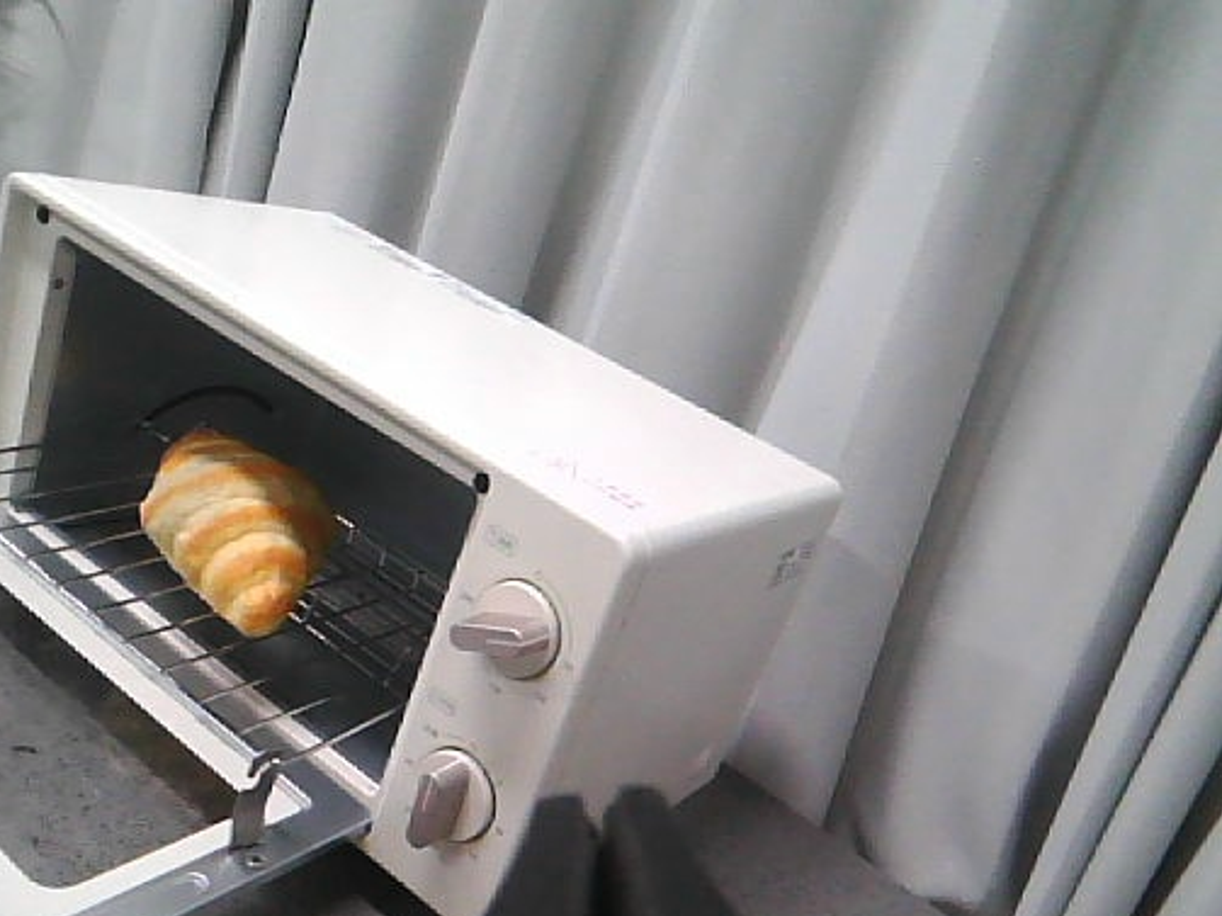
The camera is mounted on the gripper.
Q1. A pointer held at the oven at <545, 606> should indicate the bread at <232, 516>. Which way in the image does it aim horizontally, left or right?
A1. left

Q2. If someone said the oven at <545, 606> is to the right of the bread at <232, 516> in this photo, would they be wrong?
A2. no

